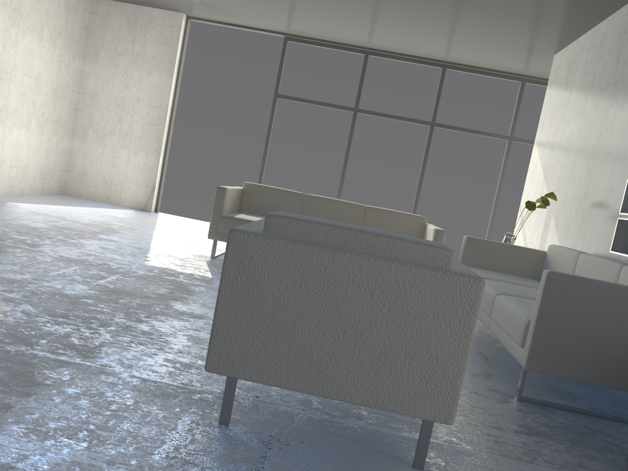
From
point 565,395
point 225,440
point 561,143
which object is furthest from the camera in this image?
point 561,143

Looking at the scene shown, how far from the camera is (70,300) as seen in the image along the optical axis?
2583 millimetres

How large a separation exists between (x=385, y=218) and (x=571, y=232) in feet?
4.98

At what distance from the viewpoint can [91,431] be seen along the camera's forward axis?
1462 millimetres

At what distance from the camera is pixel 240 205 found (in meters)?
5.02

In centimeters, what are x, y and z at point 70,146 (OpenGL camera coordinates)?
(-311, 114, -694)

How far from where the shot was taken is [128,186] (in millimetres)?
6922

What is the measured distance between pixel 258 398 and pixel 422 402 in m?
0.60

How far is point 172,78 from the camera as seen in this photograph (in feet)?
22.2

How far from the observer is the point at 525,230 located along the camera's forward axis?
5.36 metres

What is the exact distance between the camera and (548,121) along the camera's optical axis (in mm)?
5312

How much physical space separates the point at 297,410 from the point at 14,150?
5362 mm

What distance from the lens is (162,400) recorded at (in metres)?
1.72

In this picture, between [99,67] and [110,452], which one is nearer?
[110,452]

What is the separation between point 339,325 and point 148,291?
5.83ft

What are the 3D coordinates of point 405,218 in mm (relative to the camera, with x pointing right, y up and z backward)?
(824, 157, -4890)

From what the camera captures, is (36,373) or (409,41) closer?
(36,373)

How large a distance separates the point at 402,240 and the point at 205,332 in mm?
1248

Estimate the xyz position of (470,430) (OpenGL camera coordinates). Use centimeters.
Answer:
(56, -70, -196)

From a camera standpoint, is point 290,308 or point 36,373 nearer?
point 290,308

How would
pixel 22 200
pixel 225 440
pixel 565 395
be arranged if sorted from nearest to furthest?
pixel 225 440
pixel 565 395
pixel 22 200

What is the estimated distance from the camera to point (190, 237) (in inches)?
212

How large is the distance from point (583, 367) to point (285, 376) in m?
1.42
